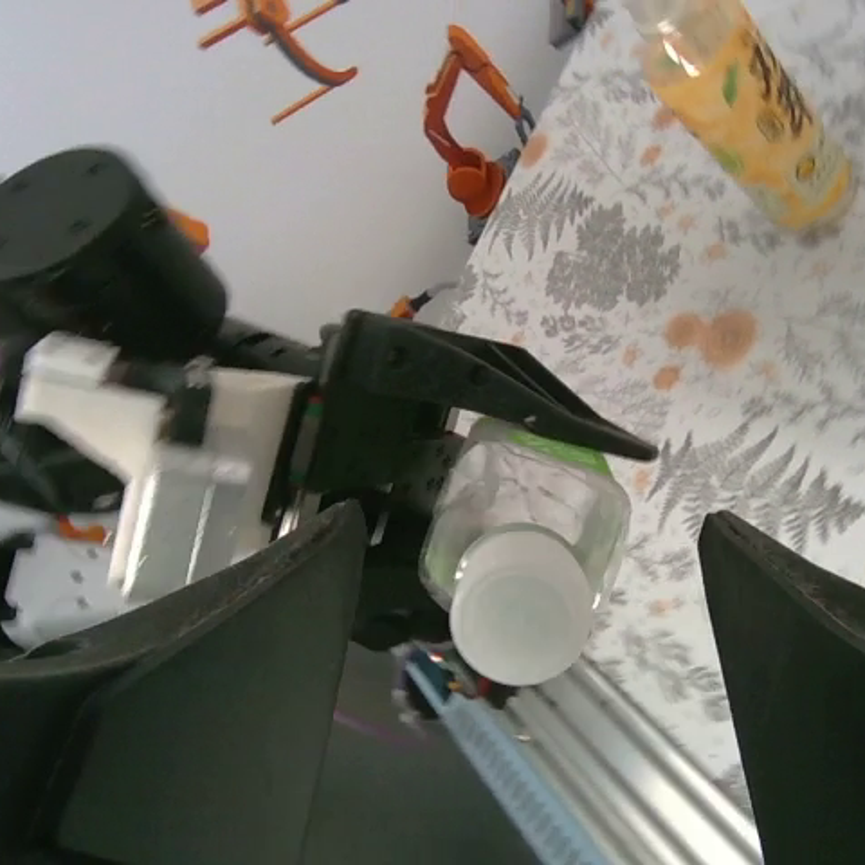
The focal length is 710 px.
Q1. If this photo were mirrored horizontally, on which side of the gripper would the amber-yellow bottle located at [712, 71] appear, left or right?
(A) right
(B) left
A1. (B) left

Q2. If the amber-yellow bottle located at [712, 71] stays put and the white cap located at [525, 599] is nudged so they touch, which way is the white cap located at [525, 599] nudged, right or left, as the camera sees it?
(A) right
(B) left
A2. (A) right

Q3. Suppose a depth sensor read the white cap located at [525, 599] as exactly as far away as the amber-yellow bottle located at [712, 71], and the reading for the amber-yellow bottle located at [712, 71] was accurate. Was the reading for the white cap located at [525, 599] too low or too high?
(A) too high
(B) too low
A3. (A) too high

